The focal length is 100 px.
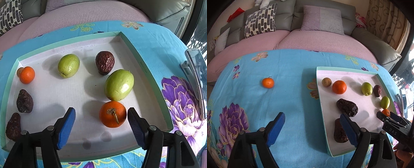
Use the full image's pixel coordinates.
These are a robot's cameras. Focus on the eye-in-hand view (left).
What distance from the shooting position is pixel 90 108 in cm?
14.4

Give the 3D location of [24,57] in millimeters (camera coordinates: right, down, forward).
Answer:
(-207, -71, 186)

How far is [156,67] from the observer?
0.183 meters

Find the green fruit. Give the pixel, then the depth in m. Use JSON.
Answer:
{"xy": [119, 84], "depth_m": 0.124}

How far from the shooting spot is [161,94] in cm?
12.5

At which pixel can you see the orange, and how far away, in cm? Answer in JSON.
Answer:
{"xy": [112, 114], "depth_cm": 11.0}

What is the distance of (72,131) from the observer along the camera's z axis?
4.91 inches

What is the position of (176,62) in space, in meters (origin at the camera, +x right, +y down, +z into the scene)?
(0.190, -0.054, 0.194)

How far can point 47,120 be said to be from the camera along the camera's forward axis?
0.131m

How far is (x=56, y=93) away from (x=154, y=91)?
0.166 metres

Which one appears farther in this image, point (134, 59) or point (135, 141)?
point (134, 59)

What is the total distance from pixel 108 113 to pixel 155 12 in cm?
50.5

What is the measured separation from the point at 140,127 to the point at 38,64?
0.246 meters

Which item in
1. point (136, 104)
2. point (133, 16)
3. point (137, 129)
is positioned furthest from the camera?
point (133, 16)

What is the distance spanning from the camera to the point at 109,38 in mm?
219

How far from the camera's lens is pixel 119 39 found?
22.4 centimetres

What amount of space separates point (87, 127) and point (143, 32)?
304 mm

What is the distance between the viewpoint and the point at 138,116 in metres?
0.092

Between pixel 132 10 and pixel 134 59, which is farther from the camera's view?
pixel 132 10
